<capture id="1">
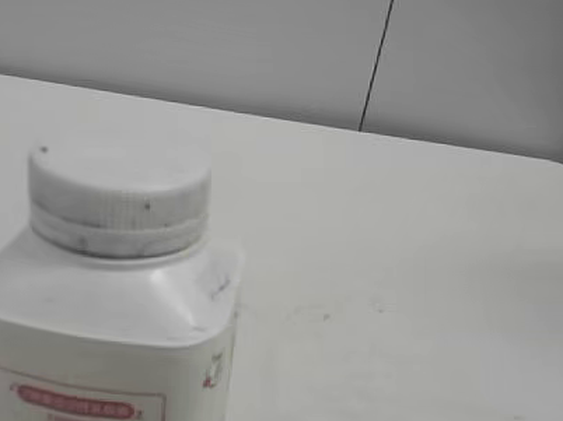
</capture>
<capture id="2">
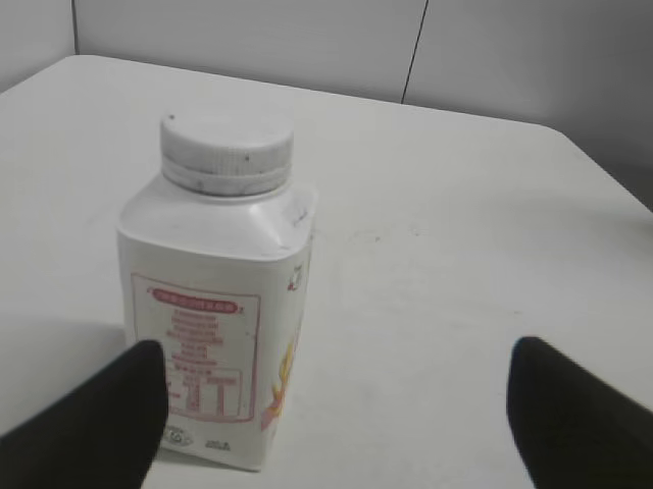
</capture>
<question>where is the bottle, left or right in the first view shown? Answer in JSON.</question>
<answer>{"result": "left"}</answer>
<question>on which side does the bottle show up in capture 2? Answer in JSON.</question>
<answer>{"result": "left"}</answer>
